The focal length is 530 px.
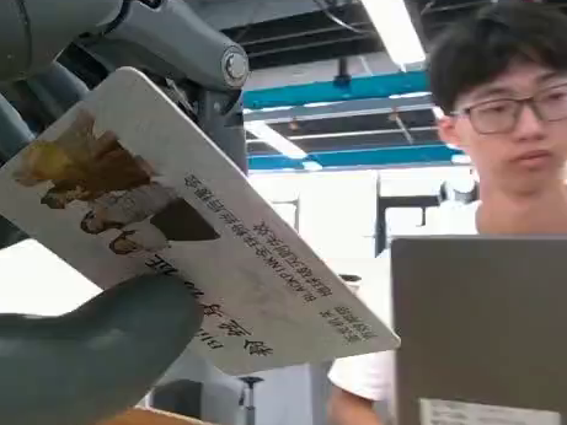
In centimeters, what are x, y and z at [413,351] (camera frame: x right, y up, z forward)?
(6.7, -7.3, 28.5)

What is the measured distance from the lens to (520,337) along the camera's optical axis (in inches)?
10.49

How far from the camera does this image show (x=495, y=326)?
0.270 metres

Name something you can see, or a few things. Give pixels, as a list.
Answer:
- card (186, 219)

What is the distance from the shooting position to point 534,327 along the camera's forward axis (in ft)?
0.866

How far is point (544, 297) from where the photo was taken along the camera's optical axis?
26.1 cm

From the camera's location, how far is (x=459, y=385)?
280 millimetres

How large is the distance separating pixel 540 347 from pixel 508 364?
17mm

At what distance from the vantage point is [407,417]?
0.292 meters

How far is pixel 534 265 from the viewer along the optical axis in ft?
0.854

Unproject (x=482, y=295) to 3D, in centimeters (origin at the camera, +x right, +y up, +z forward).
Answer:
(9.5, -4.1, 26.9)

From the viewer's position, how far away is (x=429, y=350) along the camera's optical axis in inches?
11.09
